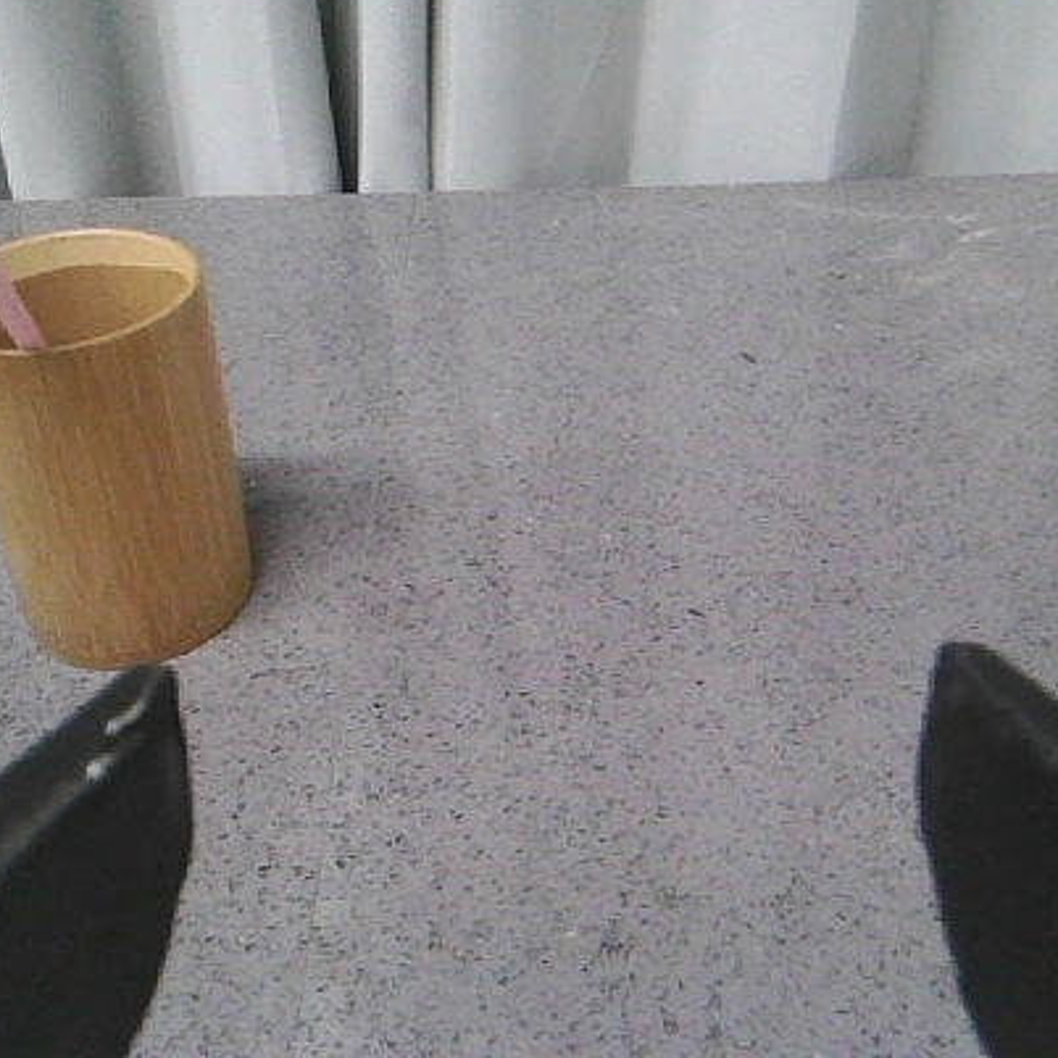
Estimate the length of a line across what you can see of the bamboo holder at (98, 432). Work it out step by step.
True span ≈ 14.7 cm
Edges: (39, 239), (187, 649)
Apparent span = √((187 − 39)² + (649 − 239)²) = 436 px
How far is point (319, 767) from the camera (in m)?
0.408
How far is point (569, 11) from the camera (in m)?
0.725
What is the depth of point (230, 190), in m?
0.764
